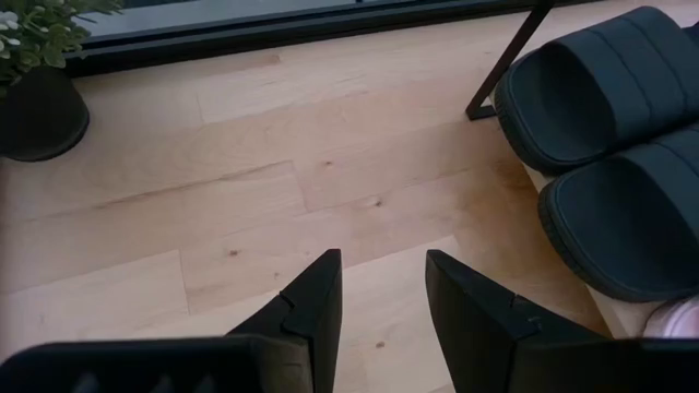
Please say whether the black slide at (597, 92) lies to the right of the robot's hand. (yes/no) Yes.
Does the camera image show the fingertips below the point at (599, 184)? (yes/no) Yes.
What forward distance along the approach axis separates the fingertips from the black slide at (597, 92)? 14.2 cm.
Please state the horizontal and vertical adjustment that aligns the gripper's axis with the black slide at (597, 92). Right 14.9 cm; up 4.4 cm.
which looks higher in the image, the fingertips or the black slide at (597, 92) The black slide at (597, 92).
